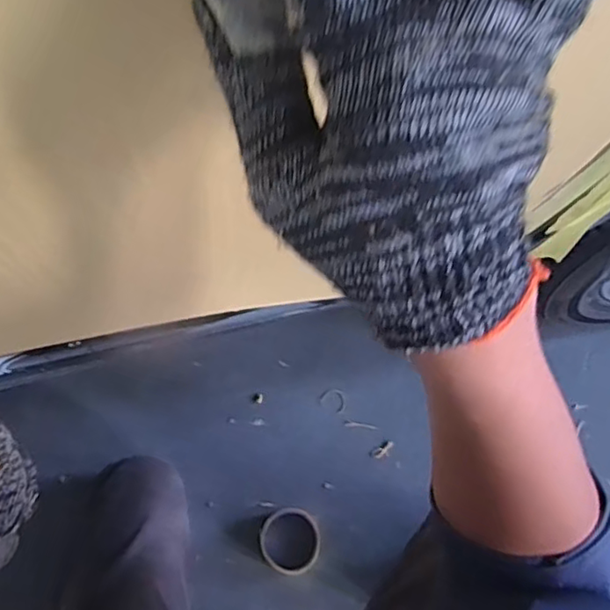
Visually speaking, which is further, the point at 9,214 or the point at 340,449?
the point at 340,449

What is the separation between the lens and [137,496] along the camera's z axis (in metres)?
0.777

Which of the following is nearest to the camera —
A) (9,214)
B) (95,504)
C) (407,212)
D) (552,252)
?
(407,212)

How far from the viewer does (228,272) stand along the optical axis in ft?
1.476

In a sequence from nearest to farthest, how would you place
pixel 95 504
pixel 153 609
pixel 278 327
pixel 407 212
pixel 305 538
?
pixel 407 212, pixel 153 609, pixel 95 504, pixel 305 538, pixel 278 327

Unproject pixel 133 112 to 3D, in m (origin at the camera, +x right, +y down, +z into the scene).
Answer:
(-0.073, -0.082, 0.248)

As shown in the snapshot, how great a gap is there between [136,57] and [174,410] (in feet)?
2.640

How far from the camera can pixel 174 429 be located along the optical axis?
3.161ft

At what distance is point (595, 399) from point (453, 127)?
1.040 metres

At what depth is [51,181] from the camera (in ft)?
0.924

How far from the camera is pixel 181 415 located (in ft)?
3.172

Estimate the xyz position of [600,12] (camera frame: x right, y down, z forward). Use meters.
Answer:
(0.138, -0.137, 0.279)

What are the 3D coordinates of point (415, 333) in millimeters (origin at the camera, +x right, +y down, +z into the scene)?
(36, 9, 196)

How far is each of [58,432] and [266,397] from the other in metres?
0.339

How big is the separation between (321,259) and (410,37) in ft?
0.227

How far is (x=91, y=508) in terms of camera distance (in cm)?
79.7

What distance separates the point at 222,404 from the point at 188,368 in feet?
0.265

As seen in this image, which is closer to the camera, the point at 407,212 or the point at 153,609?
the point at 407,212

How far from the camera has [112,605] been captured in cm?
66.3

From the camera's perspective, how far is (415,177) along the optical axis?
0.540ft

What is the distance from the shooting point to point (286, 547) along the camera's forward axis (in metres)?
0.882

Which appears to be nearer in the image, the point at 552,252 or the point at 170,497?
the point at 552,252

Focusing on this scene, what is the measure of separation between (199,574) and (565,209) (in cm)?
70.7
